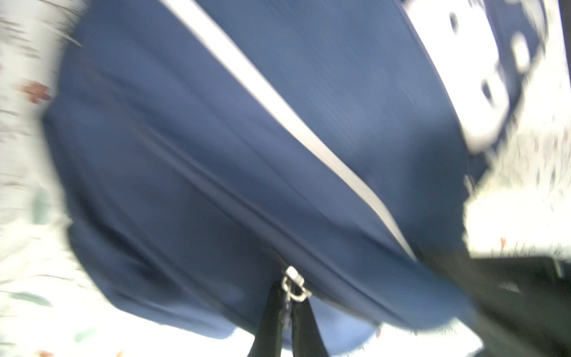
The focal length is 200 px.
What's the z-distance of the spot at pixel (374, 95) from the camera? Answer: 10.2 centimeters.
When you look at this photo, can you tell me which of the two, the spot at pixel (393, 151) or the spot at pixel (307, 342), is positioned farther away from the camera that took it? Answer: The spot at pixel (393, 151).
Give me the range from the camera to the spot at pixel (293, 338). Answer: 6.5 centimeters.
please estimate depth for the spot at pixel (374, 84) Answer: 10.2 centimeters.
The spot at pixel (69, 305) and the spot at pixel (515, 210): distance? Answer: 59.8 centimeters.
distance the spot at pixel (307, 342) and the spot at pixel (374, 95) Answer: 10.3 centimeters.
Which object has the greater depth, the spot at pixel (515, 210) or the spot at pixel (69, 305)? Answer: The spot at pixel (515, 210).
